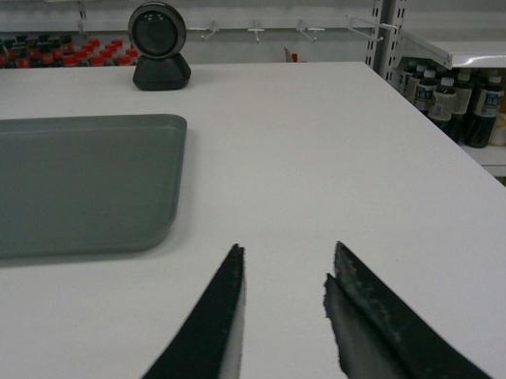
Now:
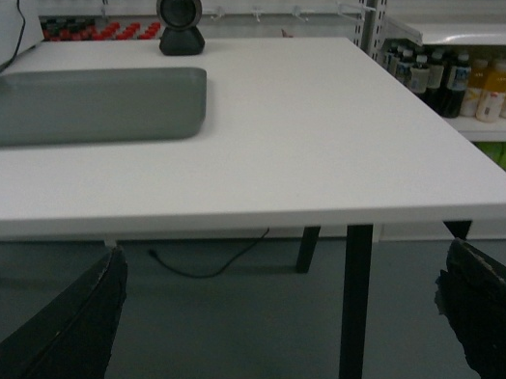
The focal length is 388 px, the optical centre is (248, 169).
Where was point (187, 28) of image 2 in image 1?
[168, 56]
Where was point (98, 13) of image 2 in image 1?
[74, 28]
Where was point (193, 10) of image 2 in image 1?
[175, 33]
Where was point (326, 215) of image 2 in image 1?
out of view
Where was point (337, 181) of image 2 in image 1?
hidden
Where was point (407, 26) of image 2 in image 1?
[431, 45]
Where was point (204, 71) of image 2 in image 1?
[183, 120]
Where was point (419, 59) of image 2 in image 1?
[444, 82]
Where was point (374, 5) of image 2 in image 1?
[389, 18]
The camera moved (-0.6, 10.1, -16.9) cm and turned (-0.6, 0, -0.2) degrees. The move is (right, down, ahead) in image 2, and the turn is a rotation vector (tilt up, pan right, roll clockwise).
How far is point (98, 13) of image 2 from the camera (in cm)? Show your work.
Match in image 1: (74, 28)
Lens distortion: small
Without the rotation = (74, 28) rotated by (0.6, 0, 0.2) degrees = (74, 23)
Disparity in x = 74 - 98 = -24 px
Pixels from centre = 74 - 248 = -174 px
Depth = (focal length · move right - pixels from centre · move ahead) / disparity = (388 · (-0.6) - (-174) · (-16.9)) / (-24) = (-232.8 - 2940.6) / (-24) = -3173.4 / (-24) = 132.2 cm
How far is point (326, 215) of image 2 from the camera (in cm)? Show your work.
Match in image 1: out of view, so can't triangulate
Depth by eye ≈ 36.7 cm
